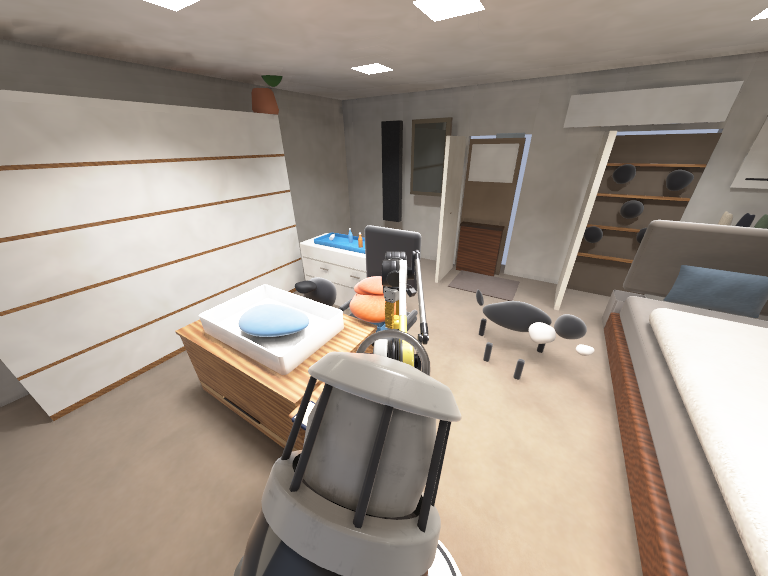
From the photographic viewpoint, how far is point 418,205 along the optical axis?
16.255 feet

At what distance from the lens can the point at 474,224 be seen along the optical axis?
4364mm

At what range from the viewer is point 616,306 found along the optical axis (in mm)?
3064

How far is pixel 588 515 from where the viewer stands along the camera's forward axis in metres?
1.63

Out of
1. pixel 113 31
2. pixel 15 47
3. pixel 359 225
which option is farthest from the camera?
pixel 359 225

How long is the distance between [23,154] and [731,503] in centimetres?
427.1

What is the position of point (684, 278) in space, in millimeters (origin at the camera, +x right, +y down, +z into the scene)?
(2614, -83, 2393)

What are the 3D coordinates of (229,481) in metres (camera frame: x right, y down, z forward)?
(-1.022, 1.280, 1.821)

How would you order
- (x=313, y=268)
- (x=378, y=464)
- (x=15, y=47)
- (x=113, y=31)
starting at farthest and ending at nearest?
(x=313, y=268), (x=15, y=47), (x=113, y=31), (x=378, y=464)

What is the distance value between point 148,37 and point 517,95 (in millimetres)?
3891

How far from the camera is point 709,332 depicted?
1993mm

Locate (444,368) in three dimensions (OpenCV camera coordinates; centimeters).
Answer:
(59.5, 79.2, 270.8)

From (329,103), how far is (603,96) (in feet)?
12.74

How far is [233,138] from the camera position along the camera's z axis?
9.611ft

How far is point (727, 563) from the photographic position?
1048 millimetres

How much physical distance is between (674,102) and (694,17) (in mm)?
1451

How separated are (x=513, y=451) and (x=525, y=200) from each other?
342.3 cm

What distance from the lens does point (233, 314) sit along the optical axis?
2365mm

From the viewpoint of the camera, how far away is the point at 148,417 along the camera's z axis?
226.4cm

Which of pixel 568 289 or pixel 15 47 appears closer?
pixel 15 47

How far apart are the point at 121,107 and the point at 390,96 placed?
3573 mm

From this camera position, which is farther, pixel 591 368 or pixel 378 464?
pixel 591 368

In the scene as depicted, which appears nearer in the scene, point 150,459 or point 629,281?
point 150,459
